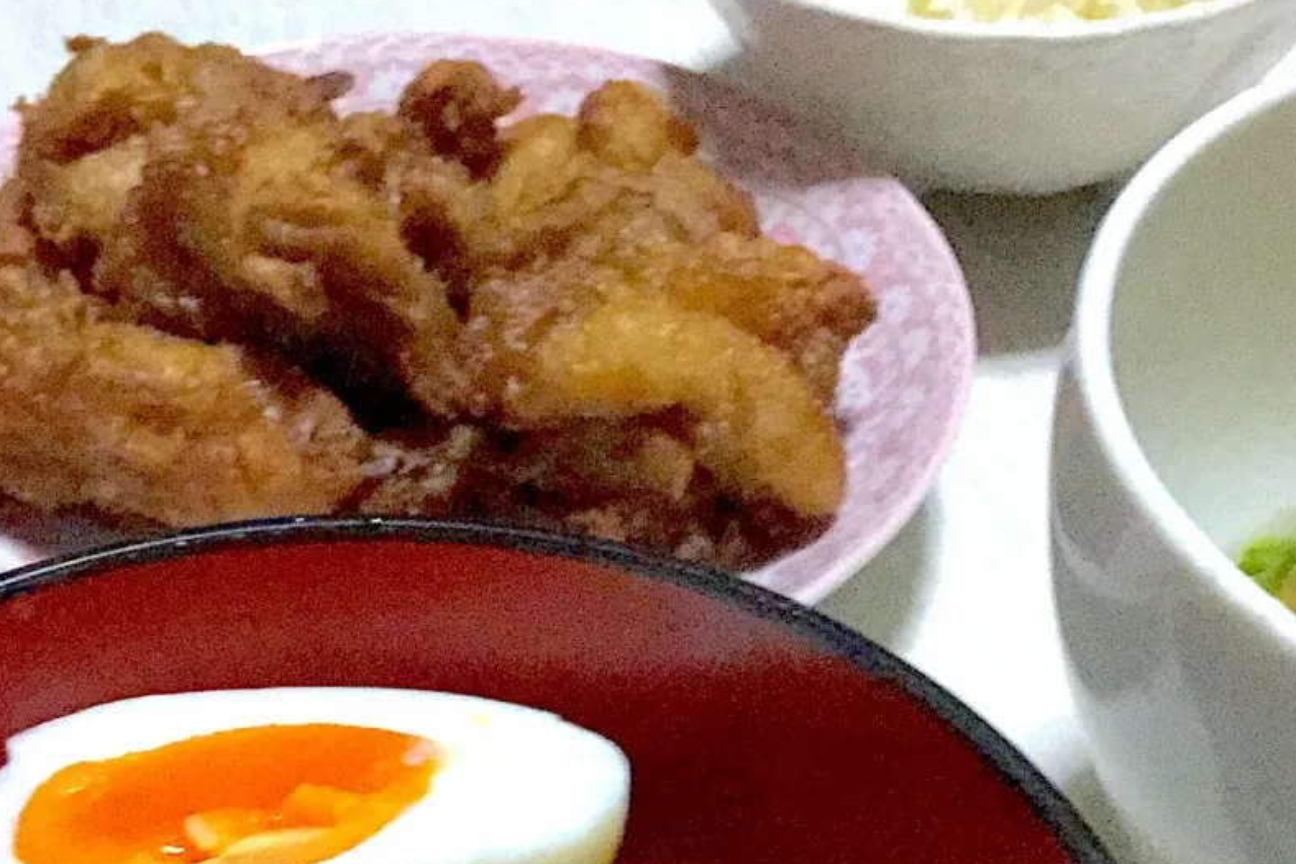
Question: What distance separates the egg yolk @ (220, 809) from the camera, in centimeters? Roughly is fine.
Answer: 25 centimeters

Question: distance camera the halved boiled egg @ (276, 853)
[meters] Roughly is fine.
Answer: 0.24 meters

